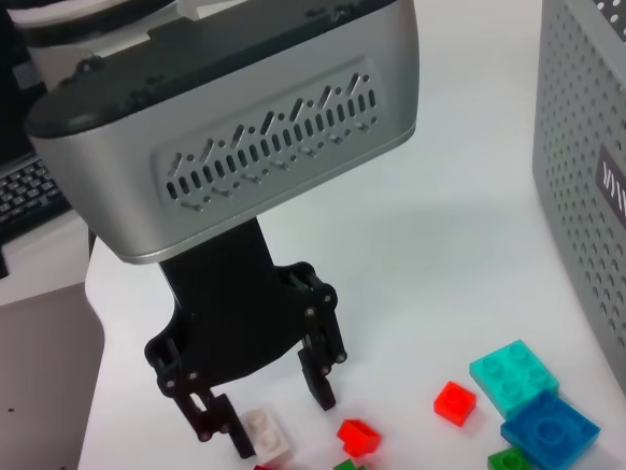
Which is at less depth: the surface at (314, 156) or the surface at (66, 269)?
the surface at (314, 156)

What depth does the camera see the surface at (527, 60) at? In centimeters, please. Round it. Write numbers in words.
fifty-four centimetres

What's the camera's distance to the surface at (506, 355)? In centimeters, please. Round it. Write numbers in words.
thirty-three centimetres

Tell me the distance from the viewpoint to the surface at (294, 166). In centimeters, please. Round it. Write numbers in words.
twenty centimetres

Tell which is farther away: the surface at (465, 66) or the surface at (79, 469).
the surface at (465, 66)

